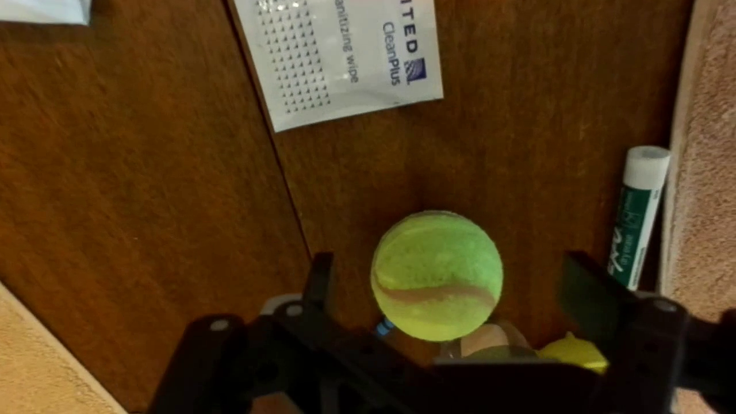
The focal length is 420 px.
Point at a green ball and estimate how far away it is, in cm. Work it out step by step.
Position in the image: (437, 276)
Endpoints: (389, 228), (483, 322)
Span in the image = √((483 - 389)² + (322 - 228)²) = 133 px
True span ≈ 6.1 cm
Depth = focal length × true span / span in the image = 420 × 6.1 / 133 = 19.3 cm
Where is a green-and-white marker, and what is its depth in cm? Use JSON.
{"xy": [635, 218], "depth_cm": 22.2}
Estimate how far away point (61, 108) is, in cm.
18.7
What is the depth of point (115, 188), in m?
0.208
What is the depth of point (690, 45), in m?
0.192
